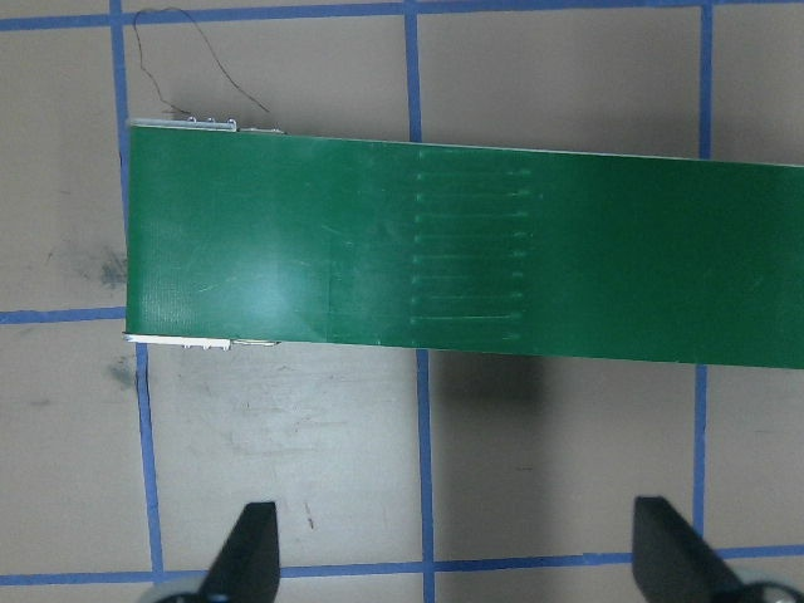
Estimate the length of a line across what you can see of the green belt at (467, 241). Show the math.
Physical size ≈ 14.8 cm
Edges: (462, 350), (472, 148)
Size in the image = √((472 − 462)² + (350 − 148)²) = 202 px
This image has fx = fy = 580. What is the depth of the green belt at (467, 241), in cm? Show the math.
Depth = focal length × physical size ÷ size in the image = 580 × 14.8 ÷ 202 = 42.5 cm
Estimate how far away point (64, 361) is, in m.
0.50
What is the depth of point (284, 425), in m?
0.51
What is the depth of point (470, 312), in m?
0.43
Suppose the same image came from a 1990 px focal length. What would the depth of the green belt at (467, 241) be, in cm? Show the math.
Depth = focal length × physical size ÷ size in the image = 1990 × 14.8 ÷ 202 = 145.8 cm
